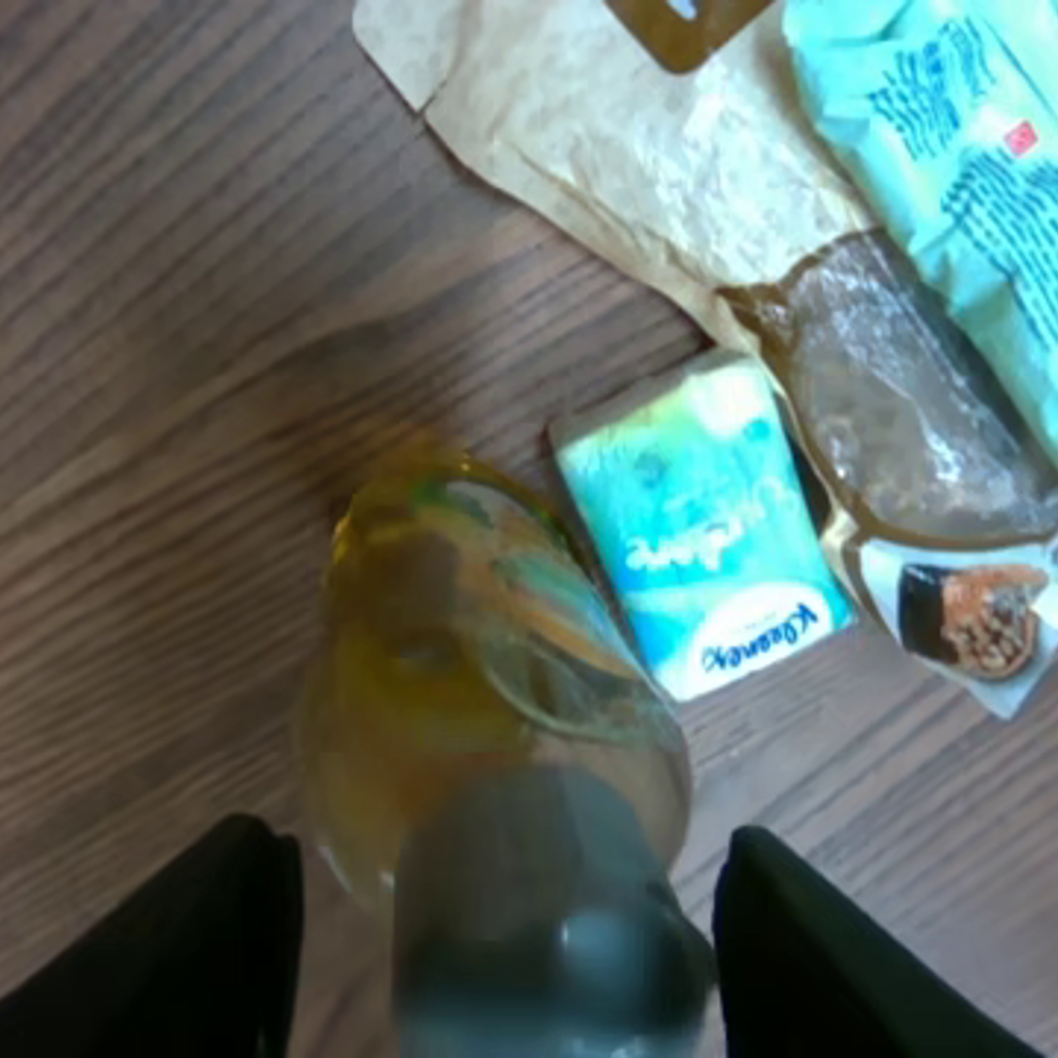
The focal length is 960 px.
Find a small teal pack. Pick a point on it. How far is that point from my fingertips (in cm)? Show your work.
Where the fingertips would meet: pixel (487, 868), depth ≈ 9.5 cm
Small teal pack: pixel (680, 474), depth ≈ 21.6 cm
Forward = object depth - fingertip depth = 21.6 - 9.5 = 12.1 cm
Right of the fingertips ≈ 4.2 cm
Down from the fingertips ≈ -4.6 cm
Straight-line distance = √(forward² + right² + down²) = √(12.1² + 4.2² + (-4.6)²) = 13.6 cm
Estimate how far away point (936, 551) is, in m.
0.226
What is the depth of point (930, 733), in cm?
27.2
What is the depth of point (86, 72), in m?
0.211
